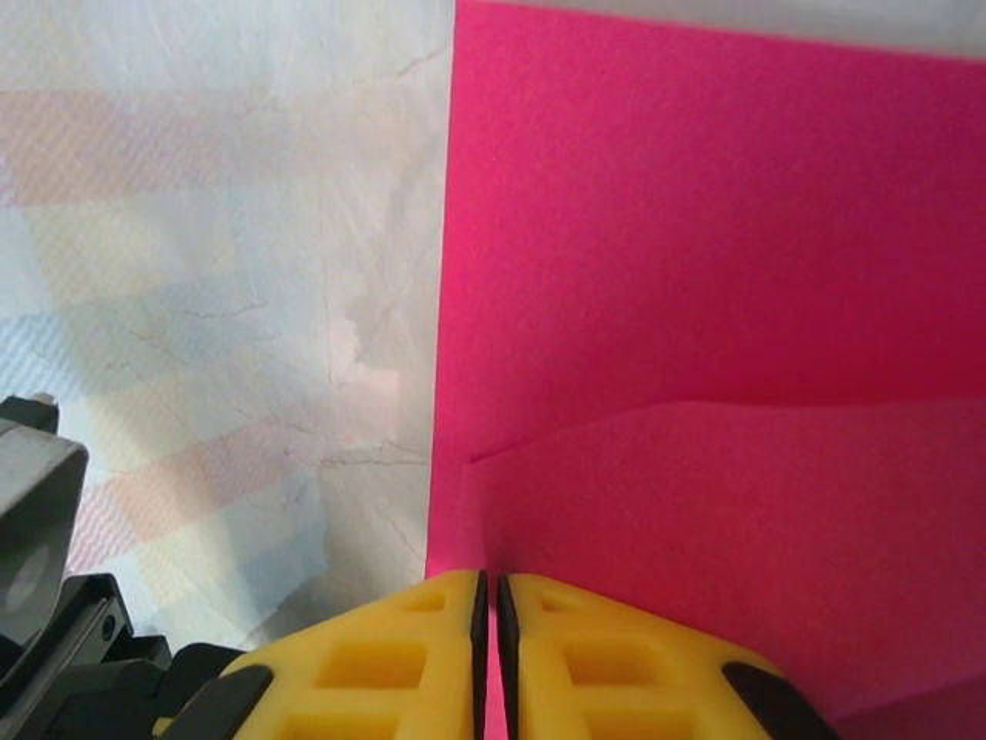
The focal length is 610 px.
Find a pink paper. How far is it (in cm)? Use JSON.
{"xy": [697, 215], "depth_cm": 5.4}
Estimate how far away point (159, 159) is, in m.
0.128
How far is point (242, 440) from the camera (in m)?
0.147
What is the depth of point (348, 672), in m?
0.069
